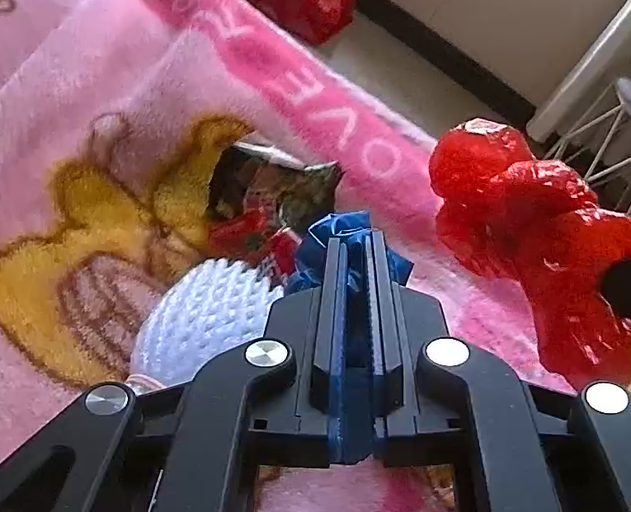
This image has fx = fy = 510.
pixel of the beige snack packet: not in view
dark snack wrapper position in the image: (276, 188)
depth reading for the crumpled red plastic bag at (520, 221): 186 millimeters
